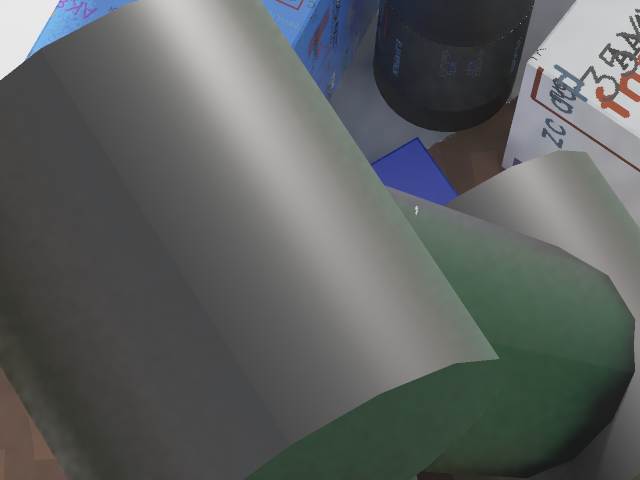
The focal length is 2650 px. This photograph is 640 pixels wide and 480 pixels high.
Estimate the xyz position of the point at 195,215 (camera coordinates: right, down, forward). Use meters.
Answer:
(-0.019, -0.004, 0.394)

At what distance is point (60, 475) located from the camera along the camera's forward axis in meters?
0.753

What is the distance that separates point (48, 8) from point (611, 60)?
0.183 meters

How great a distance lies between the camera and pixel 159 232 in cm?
39.3

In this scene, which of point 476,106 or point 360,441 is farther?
point 476,106

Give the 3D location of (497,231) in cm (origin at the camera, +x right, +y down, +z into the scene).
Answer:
(3.5, -0.2, 52.4)

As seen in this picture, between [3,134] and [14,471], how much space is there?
0.362m

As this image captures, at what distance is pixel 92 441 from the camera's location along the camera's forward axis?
15.67 inches

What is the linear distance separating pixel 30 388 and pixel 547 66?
33.7 cm

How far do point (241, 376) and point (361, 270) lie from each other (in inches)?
1.02

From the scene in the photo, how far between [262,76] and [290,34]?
29.4 centimetres

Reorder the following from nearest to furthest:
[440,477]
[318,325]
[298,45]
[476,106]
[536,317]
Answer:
[318,325], [536,317], [440,477], [298,45], [476,106]

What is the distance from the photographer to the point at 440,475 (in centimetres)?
64.4

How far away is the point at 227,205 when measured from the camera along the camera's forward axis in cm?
39.5

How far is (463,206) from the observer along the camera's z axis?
1.913 ft

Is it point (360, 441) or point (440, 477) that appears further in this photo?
point (440, 477)

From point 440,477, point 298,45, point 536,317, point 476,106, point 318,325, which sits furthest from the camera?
point 476,106

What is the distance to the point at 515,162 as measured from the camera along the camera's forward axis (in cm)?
78.2

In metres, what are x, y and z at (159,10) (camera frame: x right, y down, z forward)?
(-0.025, -0.035, 0.408)

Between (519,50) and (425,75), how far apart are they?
0.029 m

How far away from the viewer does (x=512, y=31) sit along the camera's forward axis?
0.743m

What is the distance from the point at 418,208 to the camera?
1.546 ft
